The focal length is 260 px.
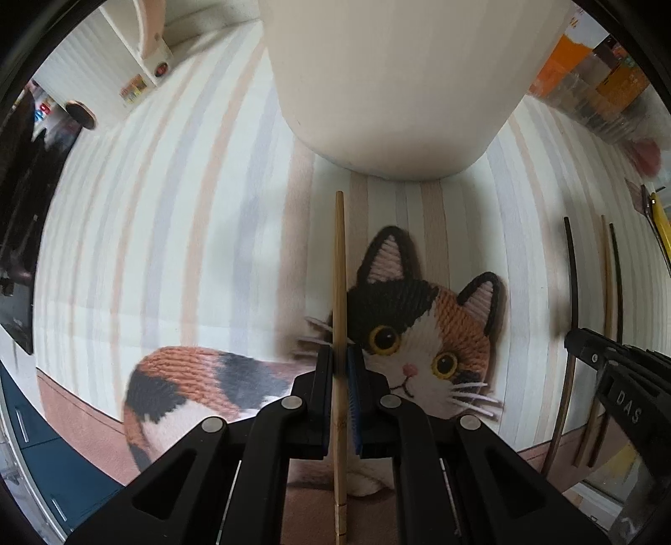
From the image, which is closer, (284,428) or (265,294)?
(284,428)

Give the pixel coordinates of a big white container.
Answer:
(394, 84)

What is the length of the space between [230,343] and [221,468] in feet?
0.366

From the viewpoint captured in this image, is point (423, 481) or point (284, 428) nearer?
point (423, 481)

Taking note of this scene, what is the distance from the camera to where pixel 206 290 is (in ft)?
0.530

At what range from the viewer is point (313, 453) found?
0.063 m

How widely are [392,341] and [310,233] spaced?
0.290 feet

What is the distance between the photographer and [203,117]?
18.6 cm

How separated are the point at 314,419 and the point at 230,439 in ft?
0.089

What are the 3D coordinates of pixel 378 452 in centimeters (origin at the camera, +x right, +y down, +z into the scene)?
(1.3, 5.0, 6.4)

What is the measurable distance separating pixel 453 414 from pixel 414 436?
121 mm

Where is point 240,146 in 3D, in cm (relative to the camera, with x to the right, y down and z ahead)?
(-8.0, -11.7, 18.0)

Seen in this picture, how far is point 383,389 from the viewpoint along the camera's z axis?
88 mm

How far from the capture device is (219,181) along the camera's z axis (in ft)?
0.573

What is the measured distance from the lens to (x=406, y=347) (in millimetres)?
156

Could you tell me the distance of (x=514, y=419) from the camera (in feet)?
0.495

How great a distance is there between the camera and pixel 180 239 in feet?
0.550

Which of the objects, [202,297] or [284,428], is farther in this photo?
[202,297]
